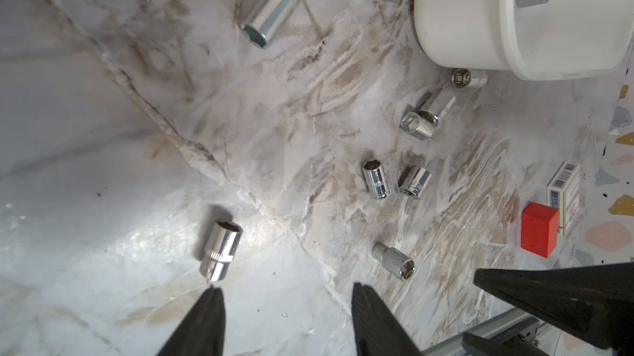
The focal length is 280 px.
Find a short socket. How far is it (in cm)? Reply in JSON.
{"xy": [220, 249], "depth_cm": 13.8}
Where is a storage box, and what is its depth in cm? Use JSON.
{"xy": [465, 14], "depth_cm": 16.0}
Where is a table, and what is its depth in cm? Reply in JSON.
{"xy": [26, 109], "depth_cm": 10.3}
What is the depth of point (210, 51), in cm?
13.3
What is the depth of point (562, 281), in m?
0.159
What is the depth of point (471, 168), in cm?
27.9
